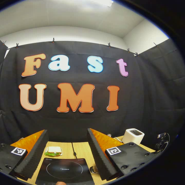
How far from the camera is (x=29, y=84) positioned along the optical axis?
622mm

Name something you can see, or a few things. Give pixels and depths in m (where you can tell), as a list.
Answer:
- sandwich [53, 151]: 0.419 m
- induction cooktop [65, 171]
- wooden table [81, 152]: 0.526 m

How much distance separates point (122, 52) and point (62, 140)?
1496 mm

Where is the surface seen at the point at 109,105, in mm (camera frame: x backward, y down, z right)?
(-849, 153, 192)

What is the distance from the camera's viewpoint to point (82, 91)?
0.769 m

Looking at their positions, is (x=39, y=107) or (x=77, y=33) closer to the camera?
(x=39, y=107)

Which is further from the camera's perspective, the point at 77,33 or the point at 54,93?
the point at 77,33

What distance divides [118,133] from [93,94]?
665mm

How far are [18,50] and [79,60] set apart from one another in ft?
2.845

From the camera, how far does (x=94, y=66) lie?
2.776ft

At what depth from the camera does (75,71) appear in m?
0.788

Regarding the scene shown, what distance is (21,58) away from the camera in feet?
2.076

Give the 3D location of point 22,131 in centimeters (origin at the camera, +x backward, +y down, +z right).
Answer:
(-55.5, 51.4, -71.7)

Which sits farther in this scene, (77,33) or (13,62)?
(77,33)

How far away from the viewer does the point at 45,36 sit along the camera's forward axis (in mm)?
871

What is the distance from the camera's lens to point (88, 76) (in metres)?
0.807

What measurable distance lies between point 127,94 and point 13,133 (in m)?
1.410

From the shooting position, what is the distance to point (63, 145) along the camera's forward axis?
23.16 inches
